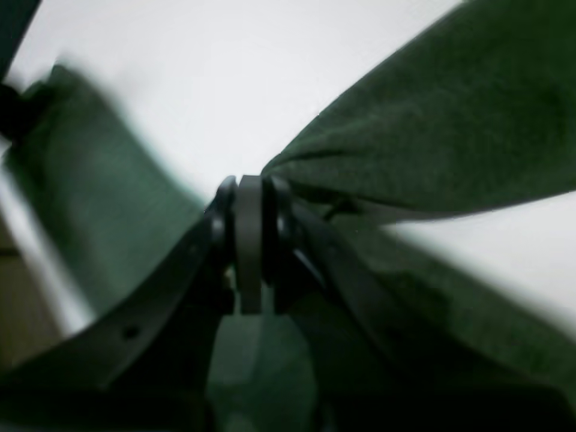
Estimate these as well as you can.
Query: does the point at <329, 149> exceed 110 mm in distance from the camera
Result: Yes.
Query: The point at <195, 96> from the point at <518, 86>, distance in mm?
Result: I'd say 169 mm.
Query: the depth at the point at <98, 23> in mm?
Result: The depth is 264 mm.
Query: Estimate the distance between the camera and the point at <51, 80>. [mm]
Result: 288 mm or so.
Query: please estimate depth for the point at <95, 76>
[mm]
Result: Somewhere near 258 mm.
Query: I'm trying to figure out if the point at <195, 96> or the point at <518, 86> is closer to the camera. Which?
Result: The nearer one is the point at <518, 86>.
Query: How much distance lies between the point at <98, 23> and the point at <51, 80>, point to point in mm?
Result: That's roughly 72 mm.
